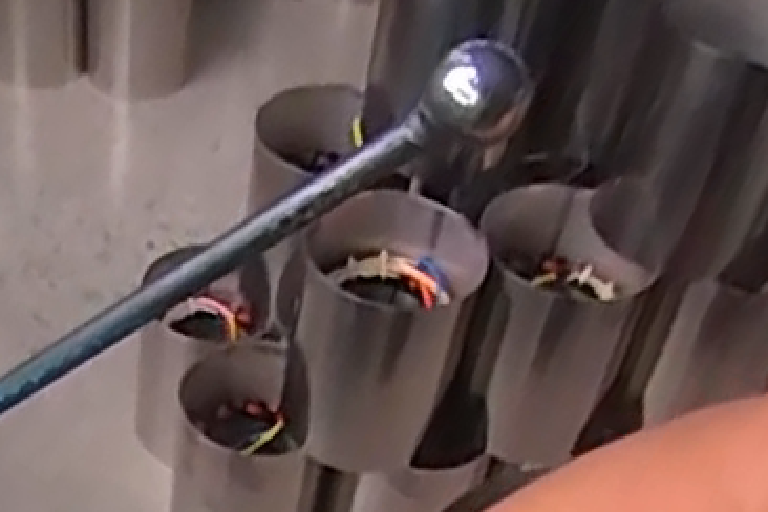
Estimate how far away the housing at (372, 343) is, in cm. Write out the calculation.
Opposite edges: (417, 195), (324, 465)
Real size ≈ 20.6 cm
Size in pixels = √((417 − 324)² + (465 − 195)²) = 286 px
Focal length ≈ 1330 px
Distance from the camera = focal length × real size ÷ size in pixels = 1330 × 20.6 ÷ 286 = 95.8 cm
